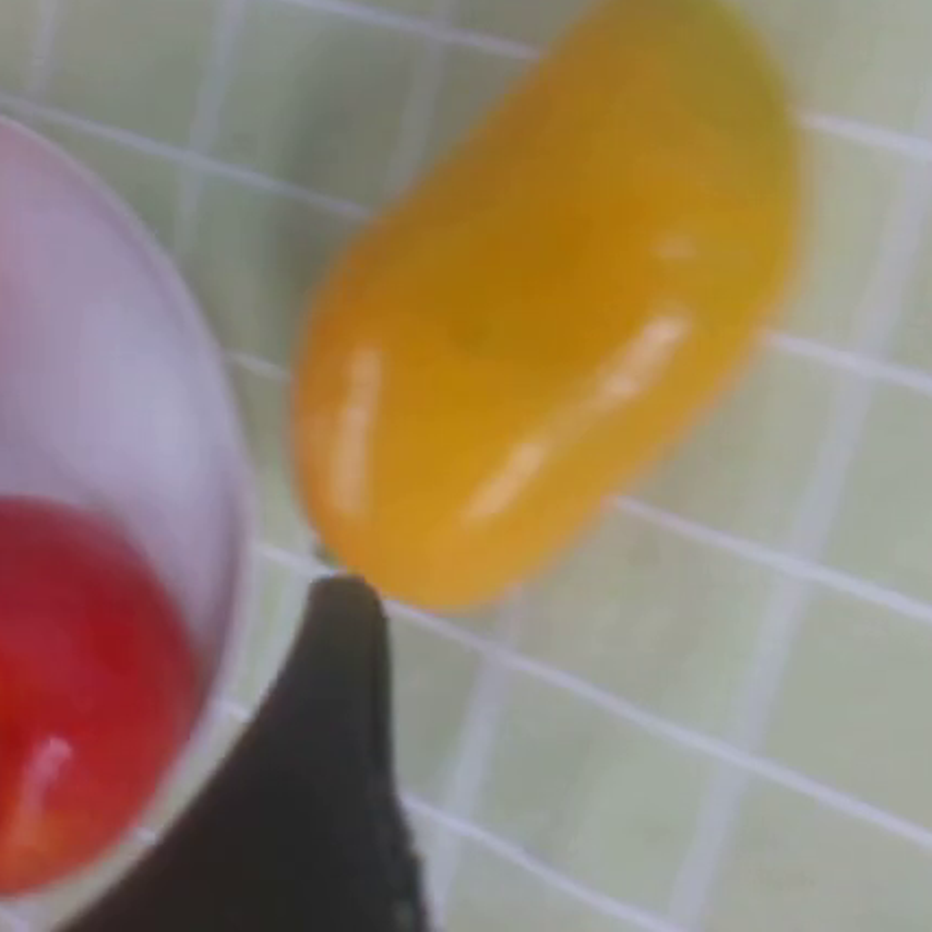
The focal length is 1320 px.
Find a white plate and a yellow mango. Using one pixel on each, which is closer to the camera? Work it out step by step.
White plate: pixel (88, 396), depth ≈ 33.6 cm
Yellow mango: pixel (524, 330), depth ≈ 23.2 cm
Compare the depths: 23.2 < 33.6
Closer to the camera: yellow mango
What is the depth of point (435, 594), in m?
0.248
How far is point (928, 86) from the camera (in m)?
0.253
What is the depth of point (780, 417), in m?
0.266
